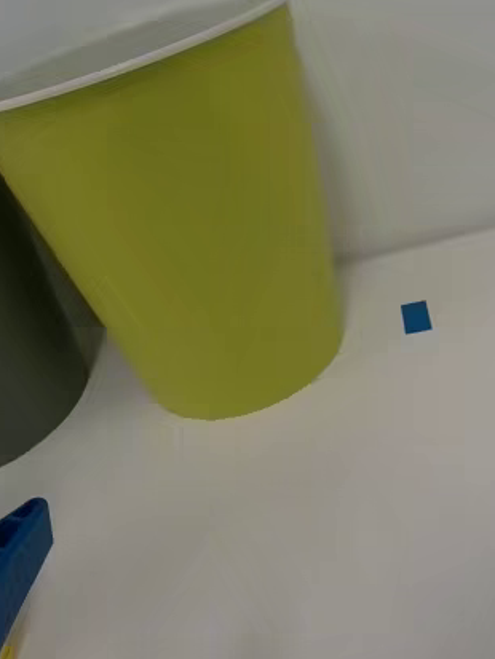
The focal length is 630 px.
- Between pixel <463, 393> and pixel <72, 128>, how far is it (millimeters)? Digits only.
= 264
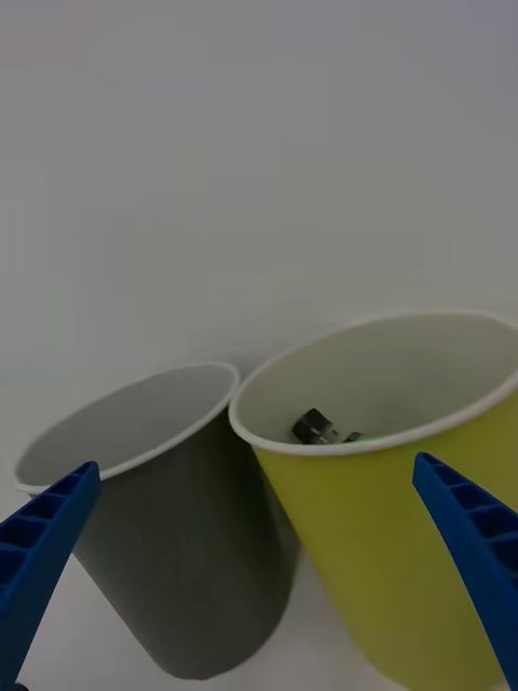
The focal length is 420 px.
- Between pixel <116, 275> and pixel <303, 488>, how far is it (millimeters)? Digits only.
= 298
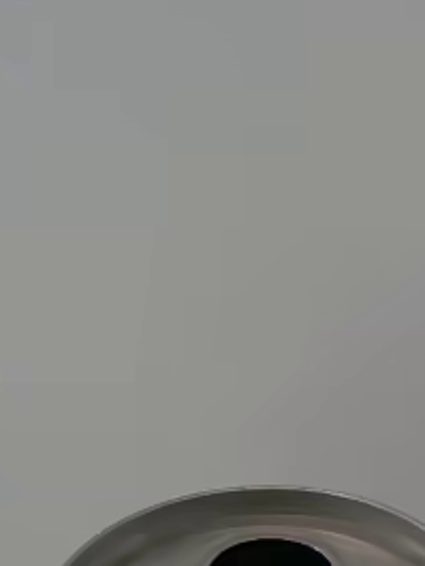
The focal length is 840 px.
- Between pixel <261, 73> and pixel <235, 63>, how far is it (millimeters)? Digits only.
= 11
